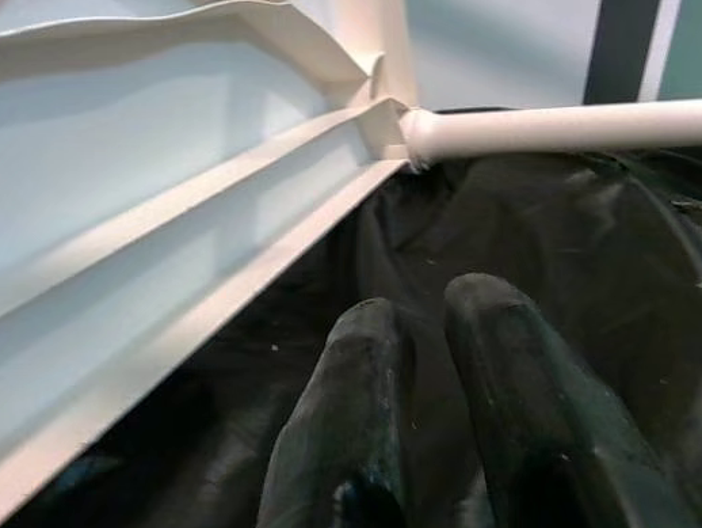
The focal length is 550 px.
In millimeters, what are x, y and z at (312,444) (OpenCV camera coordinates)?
(-4, 20, 63)

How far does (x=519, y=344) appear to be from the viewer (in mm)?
70

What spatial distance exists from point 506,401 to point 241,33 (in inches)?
6.84

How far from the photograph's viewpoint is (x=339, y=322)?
9.0 cm

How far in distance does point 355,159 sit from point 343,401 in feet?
0.70

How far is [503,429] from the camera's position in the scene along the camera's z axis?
6.2cm

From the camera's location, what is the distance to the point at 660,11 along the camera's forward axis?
586 millimetres

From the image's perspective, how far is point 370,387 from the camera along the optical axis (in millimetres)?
68

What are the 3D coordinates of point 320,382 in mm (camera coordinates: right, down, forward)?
(-4, 15, 72)

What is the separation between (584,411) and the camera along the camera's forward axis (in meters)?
0.06

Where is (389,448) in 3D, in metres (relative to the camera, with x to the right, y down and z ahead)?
(0.004, 0.021, 0.062)

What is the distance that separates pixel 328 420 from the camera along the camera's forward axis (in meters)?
0.07

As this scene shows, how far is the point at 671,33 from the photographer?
23.42 inches

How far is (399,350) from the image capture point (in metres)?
0.08
